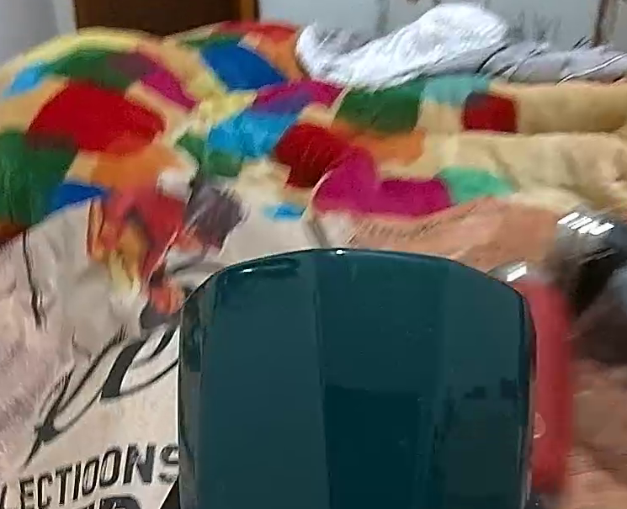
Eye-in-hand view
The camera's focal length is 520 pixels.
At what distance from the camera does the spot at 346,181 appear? 0.560 m.
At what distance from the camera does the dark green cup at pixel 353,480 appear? 0.072 m.
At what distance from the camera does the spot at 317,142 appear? 0.644 m.
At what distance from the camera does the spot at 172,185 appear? 0.467 m.
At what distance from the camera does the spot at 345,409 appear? 0.075 m.
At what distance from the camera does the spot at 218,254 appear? 0.434 m.
